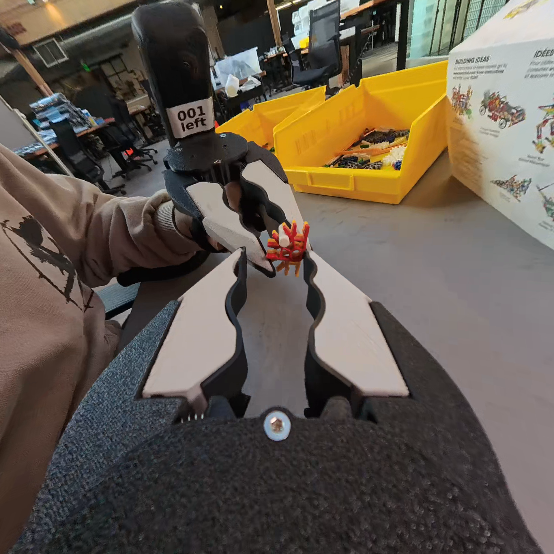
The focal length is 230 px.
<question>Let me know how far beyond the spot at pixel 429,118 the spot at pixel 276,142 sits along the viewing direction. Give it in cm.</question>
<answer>11.3 cm</answer>
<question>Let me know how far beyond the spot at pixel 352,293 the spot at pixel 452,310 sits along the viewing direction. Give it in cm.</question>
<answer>10.0 cm</answer>
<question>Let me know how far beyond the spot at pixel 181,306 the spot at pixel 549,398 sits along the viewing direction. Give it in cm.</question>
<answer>5.1 cm</answer>
